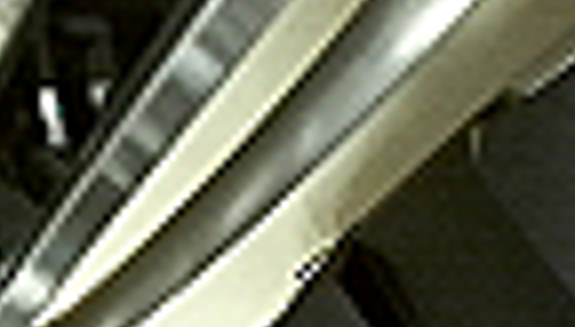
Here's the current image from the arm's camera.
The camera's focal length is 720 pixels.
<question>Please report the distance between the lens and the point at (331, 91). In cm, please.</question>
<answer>About 23.7 cm.</answer>
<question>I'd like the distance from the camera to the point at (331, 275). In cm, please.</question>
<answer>About 69.6 cm.</answer>
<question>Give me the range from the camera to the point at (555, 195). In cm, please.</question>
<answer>About 51.2 cm.</answer>
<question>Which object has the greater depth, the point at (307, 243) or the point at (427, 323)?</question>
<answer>The point at (307, 243).</answer>
